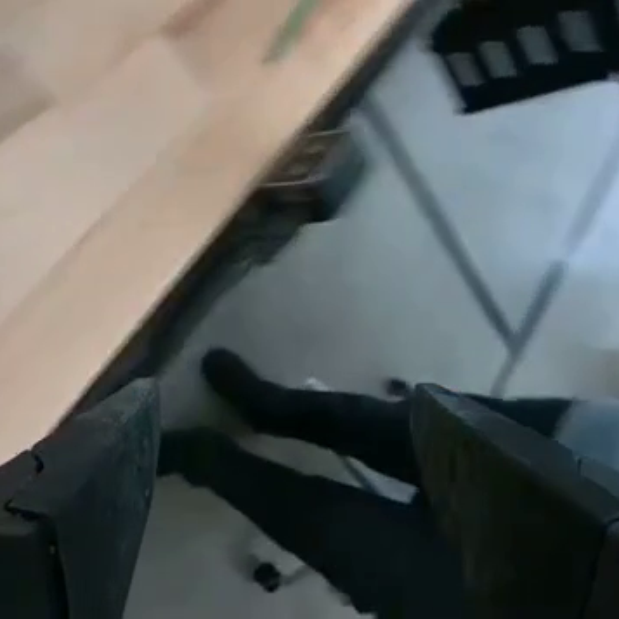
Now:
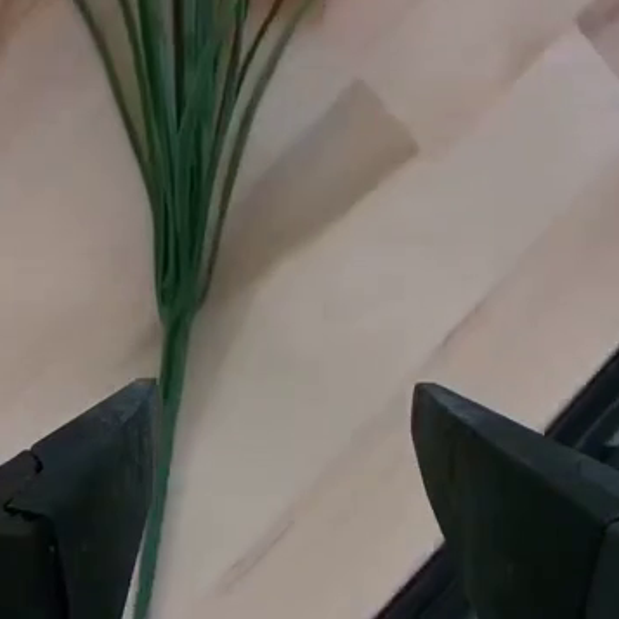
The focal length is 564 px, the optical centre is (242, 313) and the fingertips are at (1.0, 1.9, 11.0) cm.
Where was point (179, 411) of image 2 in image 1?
out of view
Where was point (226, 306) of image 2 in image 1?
out of view
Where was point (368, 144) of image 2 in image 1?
[14, 93]
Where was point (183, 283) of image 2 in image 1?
out of view
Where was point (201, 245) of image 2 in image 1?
out of view
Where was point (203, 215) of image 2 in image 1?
out of view
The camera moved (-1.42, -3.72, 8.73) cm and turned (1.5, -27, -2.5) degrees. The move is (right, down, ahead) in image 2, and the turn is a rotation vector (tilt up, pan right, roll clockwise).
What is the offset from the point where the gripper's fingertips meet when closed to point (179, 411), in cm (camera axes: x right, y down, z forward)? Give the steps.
Match in image 1: out of view, so can't triangulate
Depth ≈ 17.9 cm
Right of the camera = (x − centre x) × depth ÷ focal length = (179 − 242) × 17.9 ÷ 564 = -2.0 cm
Down from the camera = (y − centre y) × depth ÷ focal length = (411 − 313) × 17.9 ÷ 564 = 3.1 cm
Offset = (right, down, depth) − fingertips = (-2.0, 3.1, 17.9) − (1.0, 1.9, 11.0) = (-3.0, 1.2, 6.9) cm
Between the fingers? no
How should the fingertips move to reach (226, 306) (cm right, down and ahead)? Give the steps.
Match in image 1: out of view, so can't triangulate
Depth ≈ 17.9 cm
Right of the camera = (x − centre x) × depth ÷ focal length = (226 − 242) × 17.9 ÷ 564 = -0.5 cm
Down from the camera = (y − centre y) × depth ÷ focal length = (306 − 313) × 17.9 ÷ 564 = -0.2 cm
Offset = (right, down, depth) − fingertips = (-0.5, -0.2, 17.9) − (1.0, 1.9, 11.0) = (-1.5, -2.1, 6.9) cm
Between the fingers? no
